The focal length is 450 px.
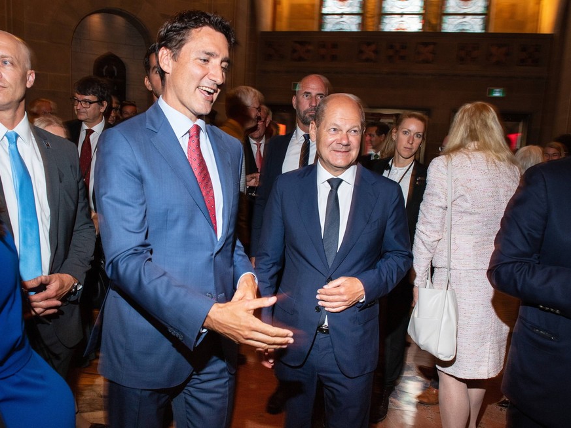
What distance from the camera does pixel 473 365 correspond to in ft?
8.22

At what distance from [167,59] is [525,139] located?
11.3 metres

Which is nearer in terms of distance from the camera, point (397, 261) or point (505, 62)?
point (397, 261)

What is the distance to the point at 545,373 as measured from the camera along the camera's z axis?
1558 mm

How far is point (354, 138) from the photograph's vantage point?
205cm

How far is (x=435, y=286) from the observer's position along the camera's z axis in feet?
8.58

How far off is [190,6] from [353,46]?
415 centimetres

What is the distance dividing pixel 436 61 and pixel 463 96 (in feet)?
3.62

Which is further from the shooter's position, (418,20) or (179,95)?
(418,20)

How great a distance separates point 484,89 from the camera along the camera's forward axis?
35.7ft

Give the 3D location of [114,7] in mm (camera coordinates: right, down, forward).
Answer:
(-3313, -4012, 8670)

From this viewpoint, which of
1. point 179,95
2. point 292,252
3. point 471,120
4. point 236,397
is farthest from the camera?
point 236,397

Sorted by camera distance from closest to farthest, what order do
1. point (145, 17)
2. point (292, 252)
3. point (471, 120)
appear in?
point (292, 252) → point (471, 120) → point (145, 17)

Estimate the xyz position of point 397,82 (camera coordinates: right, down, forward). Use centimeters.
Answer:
(280, -331, 1119)

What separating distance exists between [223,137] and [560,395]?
5.13 feet

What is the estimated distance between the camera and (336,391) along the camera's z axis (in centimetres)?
198

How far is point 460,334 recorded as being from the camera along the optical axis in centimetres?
254

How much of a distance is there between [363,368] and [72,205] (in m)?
1.57

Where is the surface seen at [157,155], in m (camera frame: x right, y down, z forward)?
(-0.43, -0.20, 1.50)

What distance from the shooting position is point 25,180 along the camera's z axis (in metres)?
1.95

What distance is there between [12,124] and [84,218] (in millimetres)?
577

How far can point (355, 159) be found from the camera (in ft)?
6.86

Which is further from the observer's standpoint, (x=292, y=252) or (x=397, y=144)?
(x=397, y=144)
